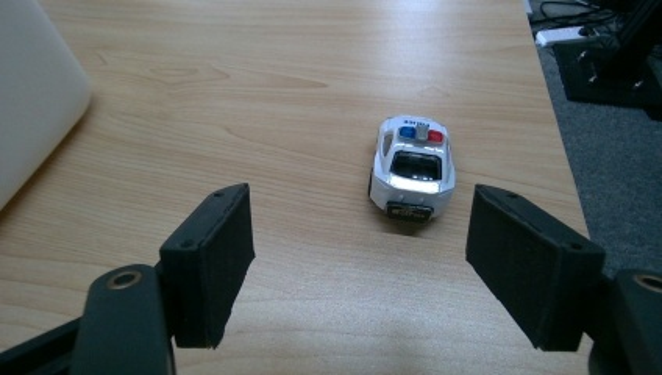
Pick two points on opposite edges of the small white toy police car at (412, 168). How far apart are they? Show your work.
Real size: about 4.0 cm
Edge pixels: (374, 161), (455, 177)
Size in the image = sqrt((455 - 374)^2 + (177 - 161)^2) = 83 px
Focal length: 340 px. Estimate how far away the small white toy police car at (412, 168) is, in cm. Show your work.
Distance = focal length * real size / size in the image = 340 * 4.0 / 83 = 16.4 cm
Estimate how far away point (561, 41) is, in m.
1.292
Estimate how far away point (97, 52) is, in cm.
26.7
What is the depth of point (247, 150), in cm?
20.7
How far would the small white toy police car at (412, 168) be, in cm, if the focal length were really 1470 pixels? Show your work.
Distance = focal length * real size / size in the image = 1470 * 4.0 / 83 = 70.8 cm
